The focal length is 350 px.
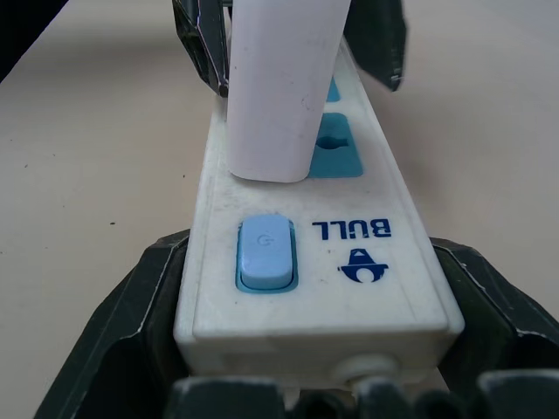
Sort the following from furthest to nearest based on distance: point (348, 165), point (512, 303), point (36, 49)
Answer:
1. point (36, 49)
2. point (348, 165)
3. point (512, 303)

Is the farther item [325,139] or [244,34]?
[325,139]

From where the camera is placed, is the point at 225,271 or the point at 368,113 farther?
the point at 368,113

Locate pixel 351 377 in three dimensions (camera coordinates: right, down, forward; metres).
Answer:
(0.016, 0.034, 0.070)

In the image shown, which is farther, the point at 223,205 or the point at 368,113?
the point at 368,113

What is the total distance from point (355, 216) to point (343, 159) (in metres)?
0.022

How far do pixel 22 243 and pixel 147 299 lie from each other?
0.295 feet

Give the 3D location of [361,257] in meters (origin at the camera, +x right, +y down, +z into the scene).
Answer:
(0.018, 0.010, 0.072)

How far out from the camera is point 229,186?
0.286 feet

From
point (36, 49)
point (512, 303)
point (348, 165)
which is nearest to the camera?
point (512, 303)

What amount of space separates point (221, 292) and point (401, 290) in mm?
35

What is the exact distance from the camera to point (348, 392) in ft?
0.234

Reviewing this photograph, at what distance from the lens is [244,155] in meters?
0.085

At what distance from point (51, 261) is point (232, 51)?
0.317ft

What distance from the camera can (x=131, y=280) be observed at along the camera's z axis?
2.60 inches

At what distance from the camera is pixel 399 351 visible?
6.8 cm

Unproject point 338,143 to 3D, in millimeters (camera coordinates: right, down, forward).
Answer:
(19, -20, 103)

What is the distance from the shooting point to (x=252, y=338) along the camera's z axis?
6.2 centimetres

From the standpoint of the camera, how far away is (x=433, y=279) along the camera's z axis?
68 millimetres

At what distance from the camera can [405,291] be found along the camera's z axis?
2.64 inches

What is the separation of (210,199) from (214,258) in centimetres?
1.8

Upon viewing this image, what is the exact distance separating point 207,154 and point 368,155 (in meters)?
0.046

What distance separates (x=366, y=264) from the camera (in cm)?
7.1
